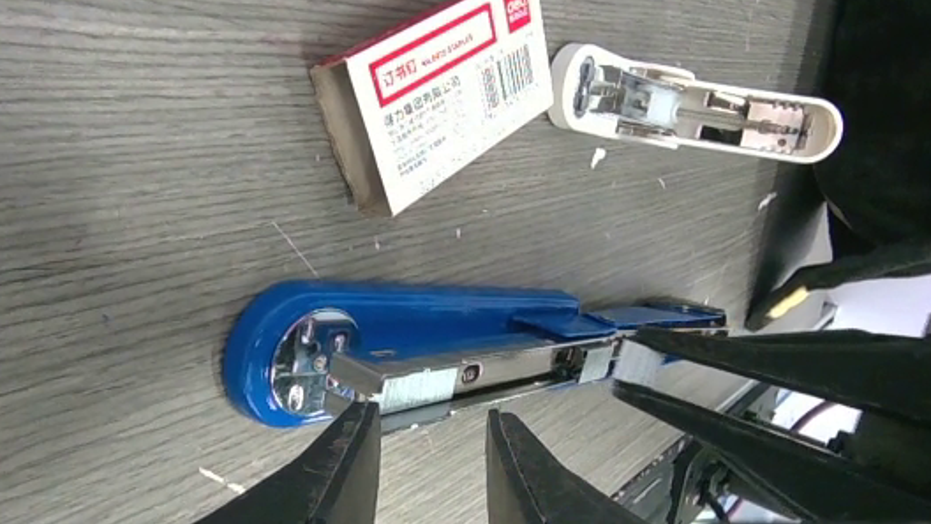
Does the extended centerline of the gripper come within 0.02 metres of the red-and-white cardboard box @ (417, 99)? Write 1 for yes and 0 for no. 0
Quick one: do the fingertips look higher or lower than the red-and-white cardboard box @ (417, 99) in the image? lower
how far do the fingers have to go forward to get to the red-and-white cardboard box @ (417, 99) 6.3 centimetres
